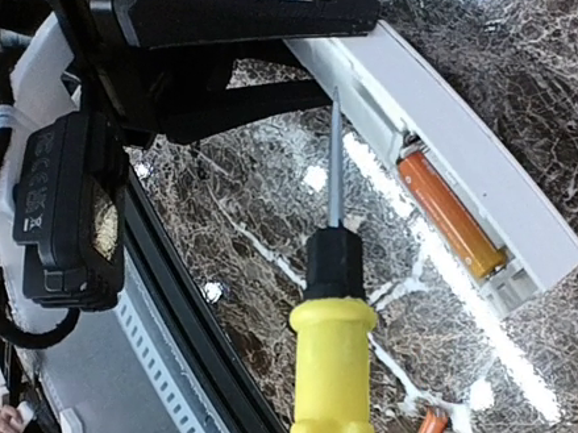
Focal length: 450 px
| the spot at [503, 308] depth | 11.6 cm |
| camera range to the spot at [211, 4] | 12.3 cm |
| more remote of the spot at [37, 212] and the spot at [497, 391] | The spot at [497, 391] |
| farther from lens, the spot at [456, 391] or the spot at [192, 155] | The spot at [192, 155] |
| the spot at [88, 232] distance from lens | 11.1 cm |
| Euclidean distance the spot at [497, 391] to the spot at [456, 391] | 2.0 cm |
